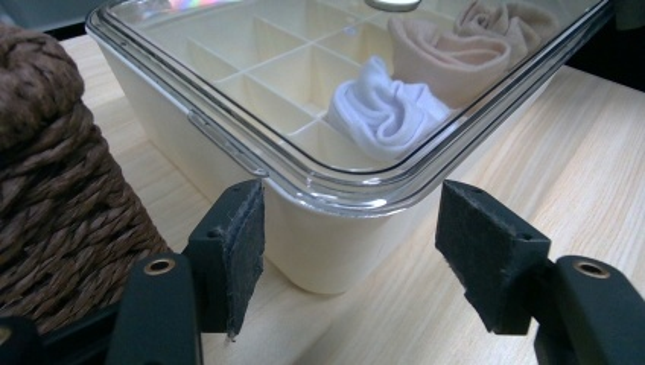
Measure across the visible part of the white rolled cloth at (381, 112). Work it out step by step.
Physical span ≈ 3.5 cm
Opposite edges: (353, 141), (410, 84)
Span in pixels = √((410 - 353)² + (141 - 84)²) = 81 px
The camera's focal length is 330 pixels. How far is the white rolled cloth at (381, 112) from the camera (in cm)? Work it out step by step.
Depth = focal length × physical span / span in pixels = 330 × 3.5 / 81 = 14.3 cm
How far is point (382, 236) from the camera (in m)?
0.136
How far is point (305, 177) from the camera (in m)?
0.106
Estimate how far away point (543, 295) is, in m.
0.067
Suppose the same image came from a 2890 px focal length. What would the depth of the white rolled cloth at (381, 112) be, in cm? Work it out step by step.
Depth = focal length × physical span / span in pixels = 2890 × 3.5 / 81 = 124.9 cm
